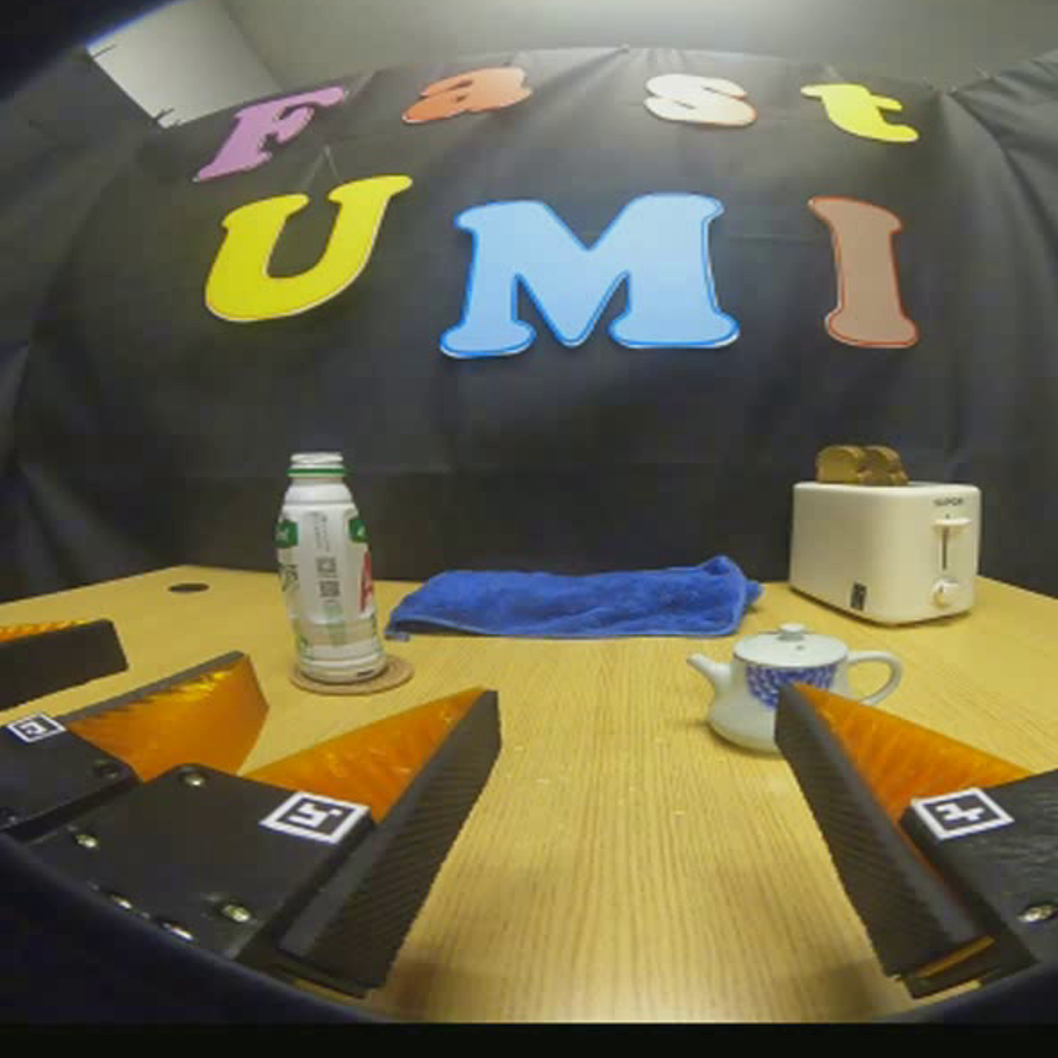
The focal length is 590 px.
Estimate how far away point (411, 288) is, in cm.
66.0
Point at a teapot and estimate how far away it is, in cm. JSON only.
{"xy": [787, 658], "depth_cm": 27.2}
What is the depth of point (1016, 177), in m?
0.540
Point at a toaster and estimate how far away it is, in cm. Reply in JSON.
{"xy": [881, 537], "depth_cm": 47.5}
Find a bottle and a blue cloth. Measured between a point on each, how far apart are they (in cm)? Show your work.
Bottle: pixel (319, 528), depth: about 34.9 cm
Blue cloth: pixel (683, 599), depth: about 53.9 cm
Gap across the image: about 27.2 cm
Depth gap = 53.9 - 34.9 = 19.0 cm
Total distance = sqrt(gap across the image^2 + depth gap^2) = sqrt(27.2^2 + 19.0^2) = 33.2 cm
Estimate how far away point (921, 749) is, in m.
0.098
